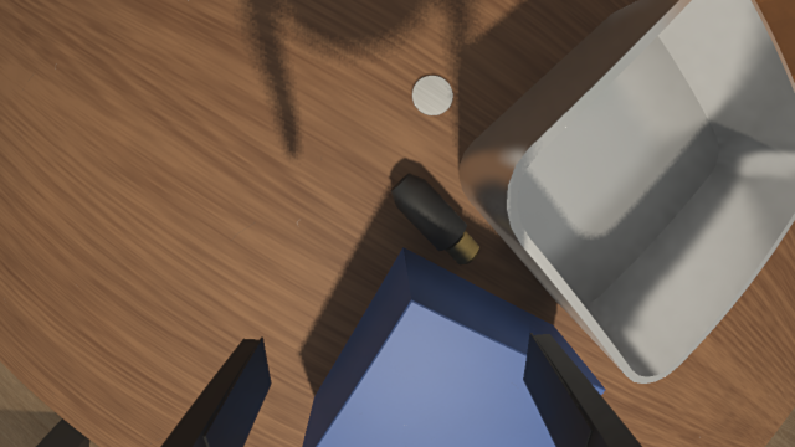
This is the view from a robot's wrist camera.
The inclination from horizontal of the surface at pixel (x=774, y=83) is 90°.
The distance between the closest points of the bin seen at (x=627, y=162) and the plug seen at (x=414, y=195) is 0.8 centimetres.
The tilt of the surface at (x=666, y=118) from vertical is 90°.
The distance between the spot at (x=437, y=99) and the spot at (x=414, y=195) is 4.7 centimetres.
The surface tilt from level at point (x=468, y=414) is 0°.
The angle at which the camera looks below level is 77°.
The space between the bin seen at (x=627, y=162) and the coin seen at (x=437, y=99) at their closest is 1.9 centimetres.
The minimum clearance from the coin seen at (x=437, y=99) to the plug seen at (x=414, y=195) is 2.9 centimetres.
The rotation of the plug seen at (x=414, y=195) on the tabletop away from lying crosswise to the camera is 47°.
